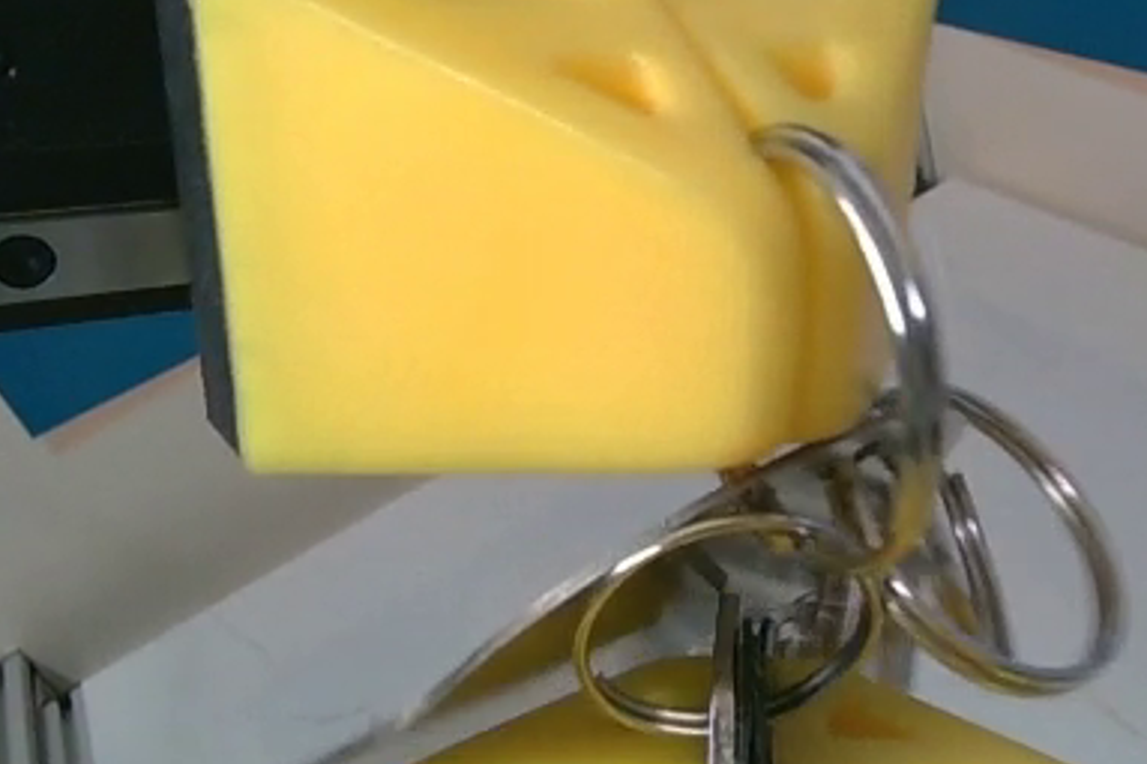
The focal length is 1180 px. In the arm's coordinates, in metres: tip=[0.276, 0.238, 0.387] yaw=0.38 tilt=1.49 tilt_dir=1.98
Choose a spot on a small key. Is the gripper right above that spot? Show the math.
Small key: at (741, 735)
Going straight down, the gripper lands at: (750, 720)
Offset right in the picture ≈ 0.004 m
Offset up in the picture ≈ -0.014 m
Picture right, in the arm's axes = (cos(yaw), sin(yaw)) = (cos(0.38), sin(0.38)) = (0.929, 0.371)
Picture up, in the arm's axes = (-sin(yaw), cos(yaw)) = (-0.371, 0.929)
Move = offset right · picture right + offset up · picture up = 0.004 · (0.929, 0.371) + (-0.014) · (-0.371, 0.929) = (0.009, -0.012) m
New position = tip + move = (0.276, 0.238) + (0.009, -0.012) = (0.285, 0.226) m
Length of the move = √(0.009² + (-0.012)²) = 0.015 m
Lined up (within 0.02 m)? 0.015 < 0.02, so yes
